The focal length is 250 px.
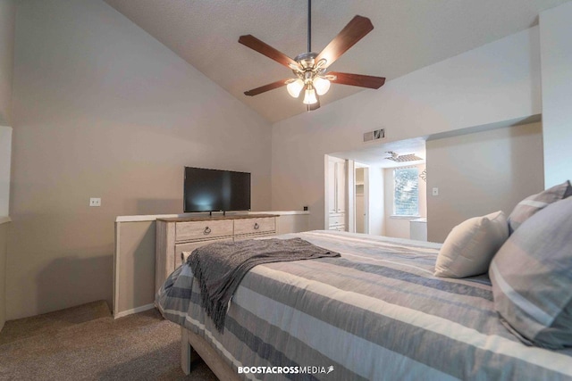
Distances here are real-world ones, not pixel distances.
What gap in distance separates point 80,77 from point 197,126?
1.39 m

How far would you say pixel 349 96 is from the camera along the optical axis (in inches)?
143

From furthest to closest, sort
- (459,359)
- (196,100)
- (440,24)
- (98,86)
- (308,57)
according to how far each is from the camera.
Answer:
(196,100)
(98,86)
(440,24)
(308,57)
(459,359)

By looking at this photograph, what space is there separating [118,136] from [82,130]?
1.13 feet

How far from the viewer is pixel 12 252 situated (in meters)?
2.46

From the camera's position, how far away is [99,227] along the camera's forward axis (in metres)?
2.91

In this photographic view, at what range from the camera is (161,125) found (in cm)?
338

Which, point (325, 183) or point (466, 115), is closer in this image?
point (466, 115)

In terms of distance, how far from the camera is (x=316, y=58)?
1.91m

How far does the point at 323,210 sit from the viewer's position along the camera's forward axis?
3967 millimetres

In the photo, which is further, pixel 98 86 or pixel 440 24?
pixel 98 86

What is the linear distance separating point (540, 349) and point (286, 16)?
306 centimetres

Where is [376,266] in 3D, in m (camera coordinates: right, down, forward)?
(0.43, 0.36, 1.16)

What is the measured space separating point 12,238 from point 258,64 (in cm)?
332

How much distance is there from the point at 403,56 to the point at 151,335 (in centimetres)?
380

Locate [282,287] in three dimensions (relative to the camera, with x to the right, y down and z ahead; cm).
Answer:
(-1, 40, 102)

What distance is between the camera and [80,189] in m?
2.80

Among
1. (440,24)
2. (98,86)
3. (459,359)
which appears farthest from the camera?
(98,86)

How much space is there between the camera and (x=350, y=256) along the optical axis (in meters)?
1.39

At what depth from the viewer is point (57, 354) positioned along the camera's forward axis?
6.04ft

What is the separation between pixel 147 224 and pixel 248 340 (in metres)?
2.08

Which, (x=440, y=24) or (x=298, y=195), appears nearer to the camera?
(x=440, y=24)

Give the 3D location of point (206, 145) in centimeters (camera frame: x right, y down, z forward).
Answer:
(-124, -69, 381)
